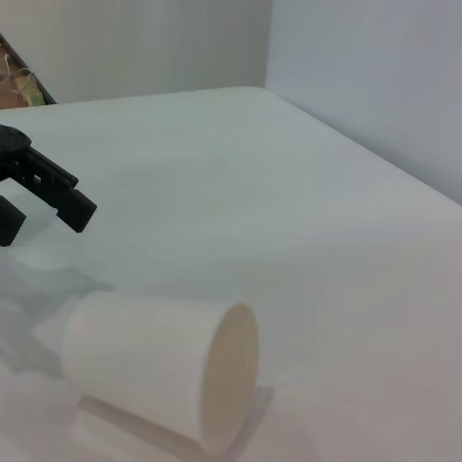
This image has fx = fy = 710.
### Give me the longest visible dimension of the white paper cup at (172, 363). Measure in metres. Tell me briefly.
Probably 0.093 metres.

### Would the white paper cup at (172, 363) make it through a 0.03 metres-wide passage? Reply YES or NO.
NO

